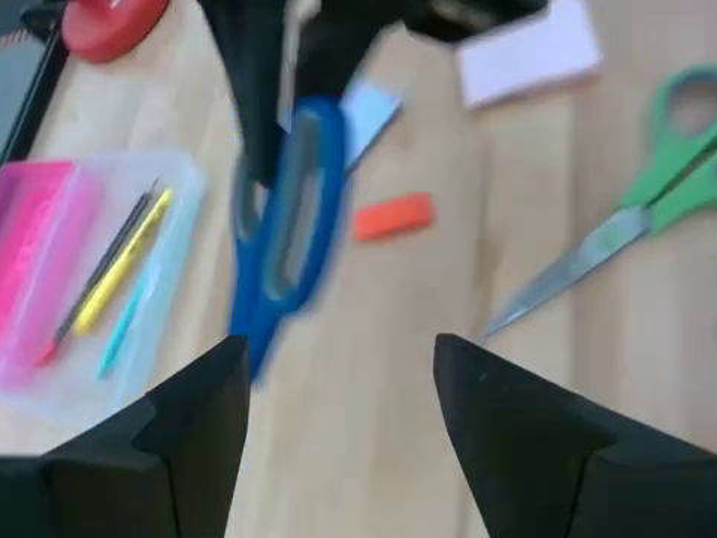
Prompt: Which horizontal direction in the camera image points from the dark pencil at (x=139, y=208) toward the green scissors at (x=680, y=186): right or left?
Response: right

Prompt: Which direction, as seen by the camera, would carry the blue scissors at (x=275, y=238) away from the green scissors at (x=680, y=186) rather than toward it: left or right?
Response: left

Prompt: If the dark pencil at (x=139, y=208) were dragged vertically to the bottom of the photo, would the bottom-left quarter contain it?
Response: yes

